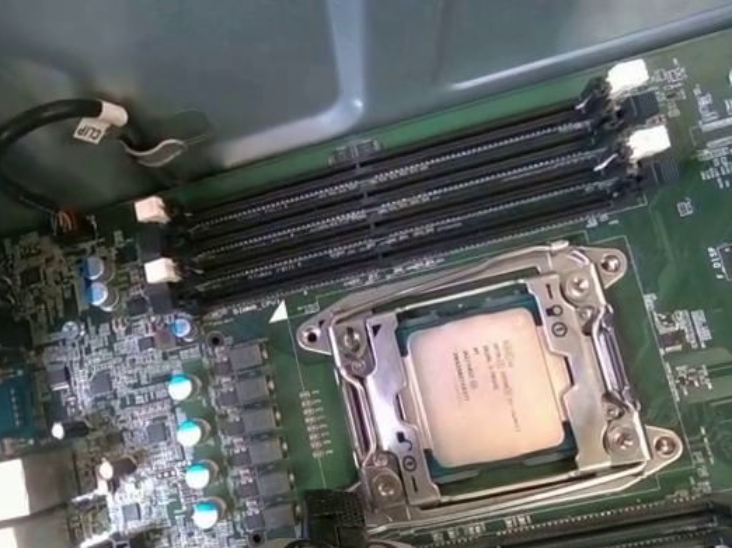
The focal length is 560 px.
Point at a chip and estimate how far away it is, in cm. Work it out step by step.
Location: (485, 379)
Edge pixels: (412, 402), (567, 373)
Size in the image = √((567 − 412)² + (402 − 373)²) = 158 px
Actual size ≈ 4.5 cm
Depth = focal length × actual size ÷ size in the image = 560 × 4.5 ÷ 158 = 15.9 cm
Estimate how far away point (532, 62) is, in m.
0.165
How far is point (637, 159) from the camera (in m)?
0.155
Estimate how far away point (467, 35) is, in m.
0.146
